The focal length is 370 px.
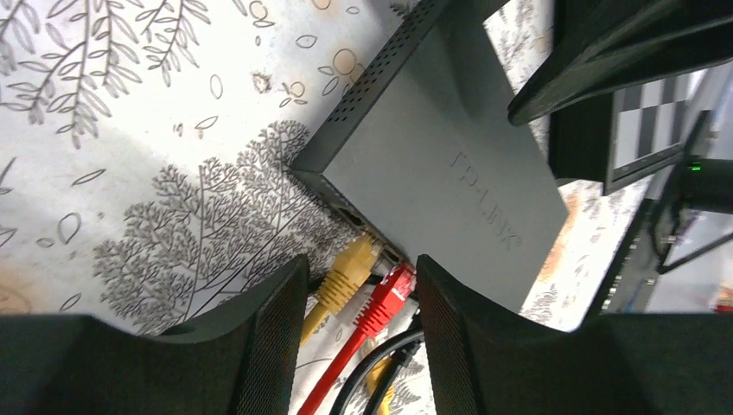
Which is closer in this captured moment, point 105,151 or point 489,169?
point 105,151

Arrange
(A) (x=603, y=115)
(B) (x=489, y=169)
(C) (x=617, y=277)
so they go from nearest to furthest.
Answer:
(B) (x=489, y=169) → (A) (x=603, y=115) → (C) (x=617, y=277)

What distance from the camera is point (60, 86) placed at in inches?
3.86

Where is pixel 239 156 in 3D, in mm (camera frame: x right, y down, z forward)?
(-45, -19, 130)

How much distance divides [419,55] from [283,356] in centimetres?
11.4

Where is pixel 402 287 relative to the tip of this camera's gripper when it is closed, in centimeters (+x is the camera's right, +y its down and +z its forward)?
(1.7, 1.5, 1.7)

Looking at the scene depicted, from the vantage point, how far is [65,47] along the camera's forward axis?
9.7 cm

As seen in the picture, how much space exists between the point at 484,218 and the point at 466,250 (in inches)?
0.74

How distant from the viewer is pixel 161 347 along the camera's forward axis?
0.043m

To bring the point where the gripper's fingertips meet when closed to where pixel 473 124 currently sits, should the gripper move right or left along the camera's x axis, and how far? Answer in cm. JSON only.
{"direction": "right", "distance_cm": 4.9}

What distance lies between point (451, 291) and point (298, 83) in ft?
0.305

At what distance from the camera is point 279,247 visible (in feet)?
0.476

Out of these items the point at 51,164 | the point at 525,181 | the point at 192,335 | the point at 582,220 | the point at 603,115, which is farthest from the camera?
the point at 582,220

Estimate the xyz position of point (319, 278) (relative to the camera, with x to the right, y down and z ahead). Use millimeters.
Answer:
(-21, 29, 160)

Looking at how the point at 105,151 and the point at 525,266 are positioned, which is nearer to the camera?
the point at 105,151

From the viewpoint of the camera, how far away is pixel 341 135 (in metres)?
0.129

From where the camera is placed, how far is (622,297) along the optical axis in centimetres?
40.5

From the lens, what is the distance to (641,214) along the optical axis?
0.404 m

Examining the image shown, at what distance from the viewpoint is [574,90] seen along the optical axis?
0.469ft

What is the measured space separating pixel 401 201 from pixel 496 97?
7.3 centimetres

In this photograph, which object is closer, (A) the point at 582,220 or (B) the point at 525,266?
(B) the point at 525,266

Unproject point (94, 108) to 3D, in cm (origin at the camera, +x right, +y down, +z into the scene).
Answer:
(-7.7, -2.9, 10.3)

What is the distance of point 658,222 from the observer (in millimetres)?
411

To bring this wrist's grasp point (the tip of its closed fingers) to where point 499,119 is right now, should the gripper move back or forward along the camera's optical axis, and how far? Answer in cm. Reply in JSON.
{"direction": "forward", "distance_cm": 2.6}

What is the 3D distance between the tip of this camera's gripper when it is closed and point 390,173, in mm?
36

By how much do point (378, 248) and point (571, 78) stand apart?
9.6cm

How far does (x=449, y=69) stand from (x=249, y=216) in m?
0.098
